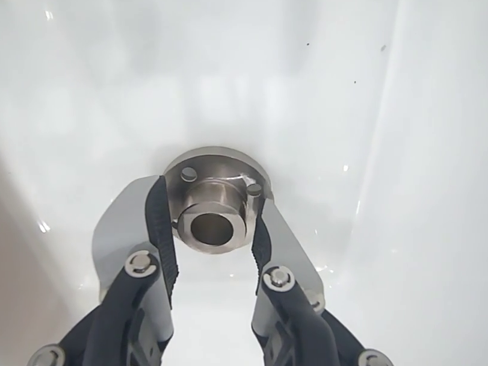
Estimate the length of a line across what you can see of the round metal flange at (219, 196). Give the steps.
True size ≈ 5.0 cm
Edges: (211, 146), (228, 251)
Size in pixels = √((228 - 211)² + (251 - 146)²) = 106 px
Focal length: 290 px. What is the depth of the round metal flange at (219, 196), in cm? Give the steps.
Distance = focal length × true size / size in pixels = 290 × 5.0 / 106 = 13.7 cm
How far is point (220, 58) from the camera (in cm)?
11.8
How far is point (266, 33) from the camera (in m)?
0.113
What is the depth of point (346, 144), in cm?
14.1
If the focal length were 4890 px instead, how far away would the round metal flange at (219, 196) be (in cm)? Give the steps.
Distance = focal length × true size / size in pixels = 4890 × 5.0 / 106 = 230.7 cm
